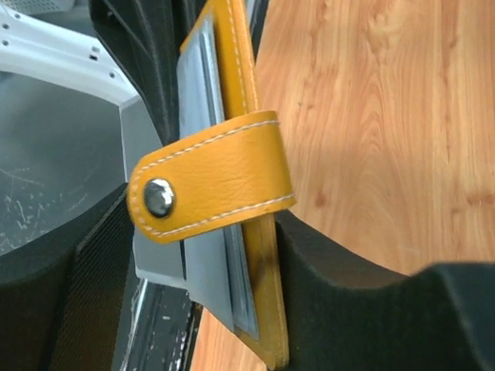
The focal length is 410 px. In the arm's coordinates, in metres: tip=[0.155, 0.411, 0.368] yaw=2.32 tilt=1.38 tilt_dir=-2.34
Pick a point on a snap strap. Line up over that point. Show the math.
Snap strap: at (219, 176)
Going straight down, the gripper lands at: (280, 309)
Offset right in the picture ≈ 0.022 m (measured in the arm's xy plane; from this camera angle, the point appears left of the landing spot)
Offset up in the picture ≈ -0.019 m (measured in the arm's xy plane; from this camera angle, the point appears above the landing spot)
Picture right, in the arm's axes = (cos(yaw), sin(yaw)) = (cos(2.32), sin(2.32)) = (-0.681, 0.732)
Picture up, in the arm's axes = (-sin(yaw), cos(yaw)) = (-0.732, -0.681)
Move = offset right × picture right + offset up × picture up = 0.022 × (-0.681, 0.732) + (-0.019) × (-0.732, -0.681) = (-0.001, 0.029) m
New position = tip + move = (0.155, 0.411) + (-0.001, 0.029) = (0.154, 0.440) m
Length of the move = √((-0.001)² + 0.029²) = 0.029 m
Already lined up (within 0.02 m)? 0.029 ≥ 0.02, so no
